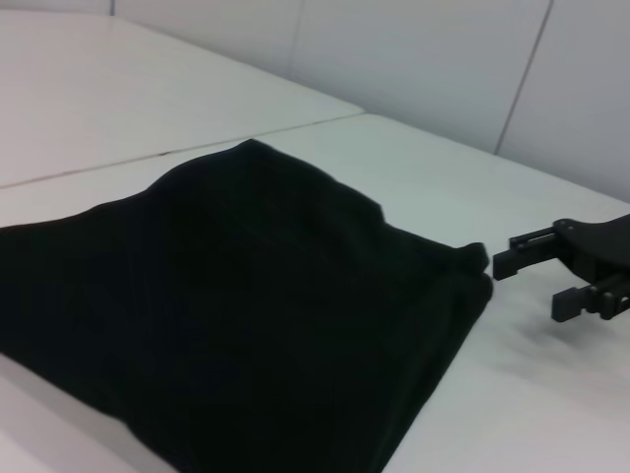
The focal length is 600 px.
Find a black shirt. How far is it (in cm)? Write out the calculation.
Position in the image: (236, 316)
Edges: (39, 222), (425, 402)
Apparent size = √((425 - 39)² + (402 - 222)²) = 426 px
Physical size ≈ 26.8 cm
Distance from the camera = focal length · physical size / apparent size = 600 · 26.8 / 426 = 37.7 cm
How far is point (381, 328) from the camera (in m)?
0.373
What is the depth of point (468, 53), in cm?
85.3
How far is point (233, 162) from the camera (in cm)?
56.1
